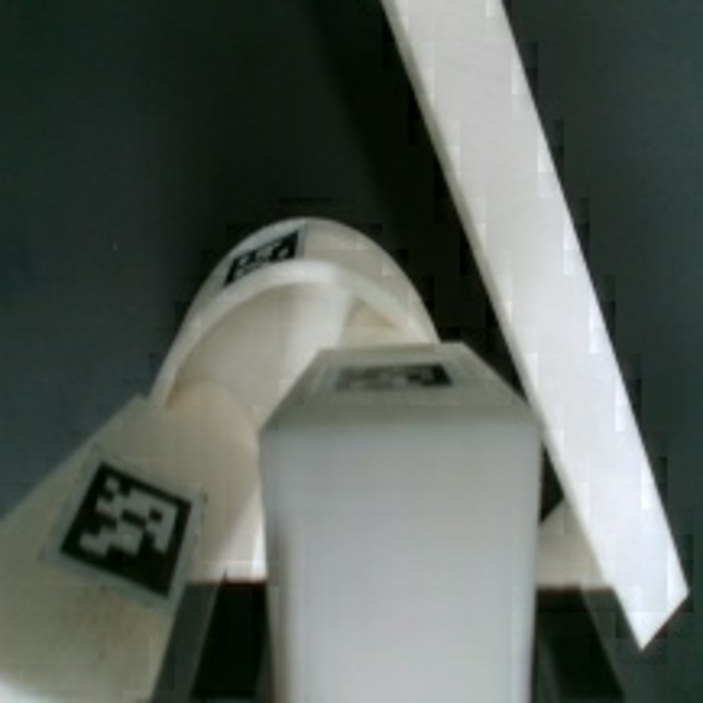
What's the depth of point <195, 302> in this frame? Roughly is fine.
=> about 142 millimeters
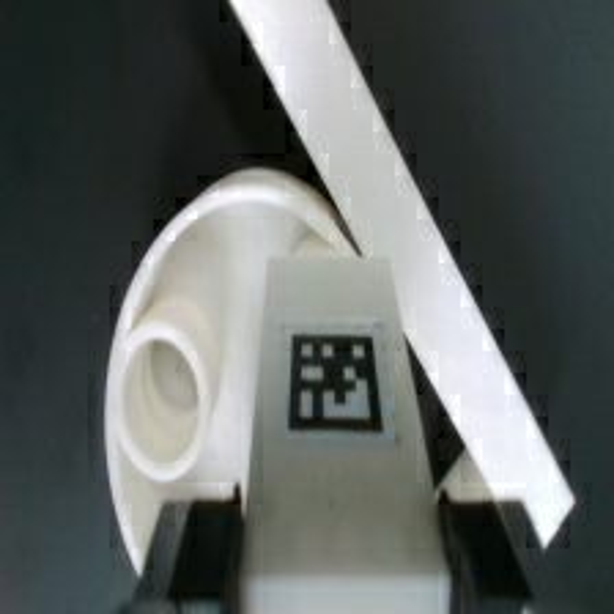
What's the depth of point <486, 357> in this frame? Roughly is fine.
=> about 145 millimeters
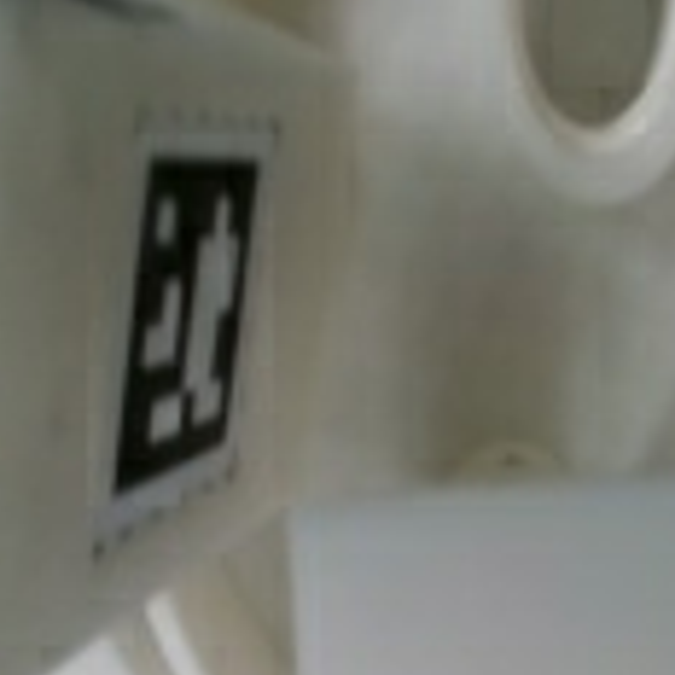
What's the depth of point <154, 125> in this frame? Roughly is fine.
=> about 95 millimeters
